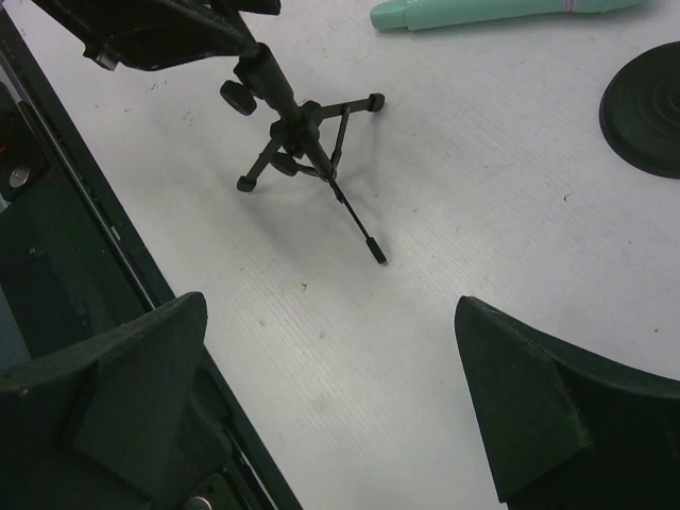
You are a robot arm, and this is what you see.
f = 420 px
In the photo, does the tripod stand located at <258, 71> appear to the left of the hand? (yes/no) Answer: Yes
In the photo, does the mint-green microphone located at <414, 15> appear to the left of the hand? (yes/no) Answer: No
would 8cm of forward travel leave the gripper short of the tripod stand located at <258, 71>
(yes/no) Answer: Yes
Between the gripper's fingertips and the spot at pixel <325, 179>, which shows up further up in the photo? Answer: The spot at pixel <325, 179>
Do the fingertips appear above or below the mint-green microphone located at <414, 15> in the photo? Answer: Below
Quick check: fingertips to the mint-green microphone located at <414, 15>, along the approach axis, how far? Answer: Around 329mm
